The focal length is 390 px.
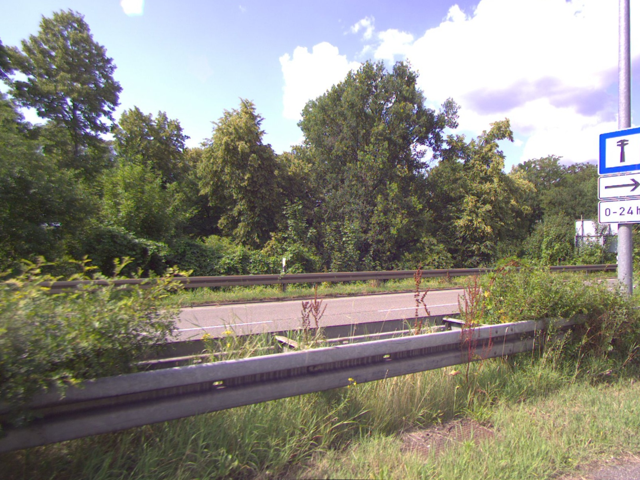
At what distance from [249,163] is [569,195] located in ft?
175

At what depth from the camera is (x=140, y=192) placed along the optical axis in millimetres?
16343

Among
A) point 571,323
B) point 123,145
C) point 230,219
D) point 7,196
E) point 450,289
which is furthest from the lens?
point 123,145

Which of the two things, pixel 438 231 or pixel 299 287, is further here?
pixel 438 231

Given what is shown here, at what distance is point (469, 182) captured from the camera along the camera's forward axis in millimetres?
29651

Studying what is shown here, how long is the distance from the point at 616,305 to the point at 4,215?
1640cm

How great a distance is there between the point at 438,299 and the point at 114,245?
11.1 meters

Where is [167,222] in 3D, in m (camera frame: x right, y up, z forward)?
(-6.57, 0.73, 17.38)

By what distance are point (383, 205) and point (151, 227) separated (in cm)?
1694

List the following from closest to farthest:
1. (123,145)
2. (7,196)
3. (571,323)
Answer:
(571,323), (7,196), (123,145)

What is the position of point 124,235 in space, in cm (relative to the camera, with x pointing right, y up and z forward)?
(-698, 16, 1450)

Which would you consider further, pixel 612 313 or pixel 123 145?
pixel 123 145

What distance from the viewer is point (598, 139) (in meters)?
5.70

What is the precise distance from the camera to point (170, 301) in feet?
37.6

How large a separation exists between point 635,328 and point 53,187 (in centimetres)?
1568

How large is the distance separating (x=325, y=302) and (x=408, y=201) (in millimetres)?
18042

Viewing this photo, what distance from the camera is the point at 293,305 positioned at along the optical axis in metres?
10.9

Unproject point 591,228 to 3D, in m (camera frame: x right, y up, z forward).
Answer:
(18.52, 0.77, 25.90)

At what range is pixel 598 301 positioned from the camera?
4.42m

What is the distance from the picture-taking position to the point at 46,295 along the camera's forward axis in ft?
37.6

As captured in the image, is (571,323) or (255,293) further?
(255,293)

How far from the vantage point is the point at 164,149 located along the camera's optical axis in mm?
42656

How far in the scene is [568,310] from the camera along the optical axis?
4.11 m
